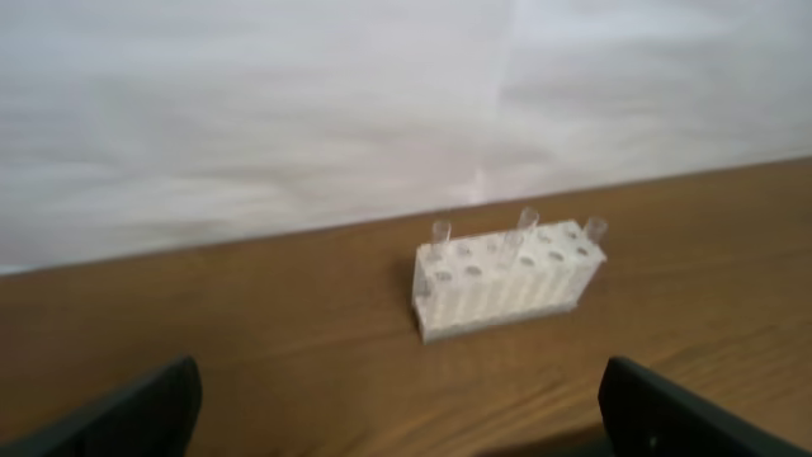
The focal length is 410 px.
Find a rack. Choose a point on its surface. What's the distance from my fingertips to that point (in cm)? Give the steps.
Where the fingertips would meet: at (398, 381), depth ≈ 9.7 cm
Rack: at (509, 282), depth ≈ 38.9 cm
Forward = object depth − fingertip depth = 38.9 − 9.7 = 29.2 cm
Right of the fingertips ≈ 10.5 cm
Down from the fingertips ≈ 1.4 cm
Distance = √(forward² + right² + down²) = √(29.2² + 10.5² + 1.4²) = 31.1 cm
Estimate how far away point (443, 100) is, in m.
0.45
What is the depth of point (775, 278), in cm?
50.8
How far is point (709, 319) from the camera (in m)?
0.46
